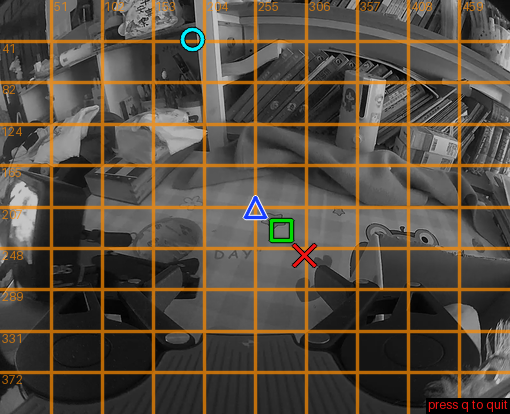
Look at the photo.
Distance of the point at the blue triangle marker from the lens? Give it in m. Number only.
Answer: 0.386
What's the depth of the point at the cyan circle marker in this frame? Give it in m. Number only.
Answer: 0.634
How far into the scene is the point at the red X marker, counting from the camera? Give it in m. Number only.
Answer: 0.309
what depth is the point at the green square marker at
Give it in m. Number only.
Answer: 0.345
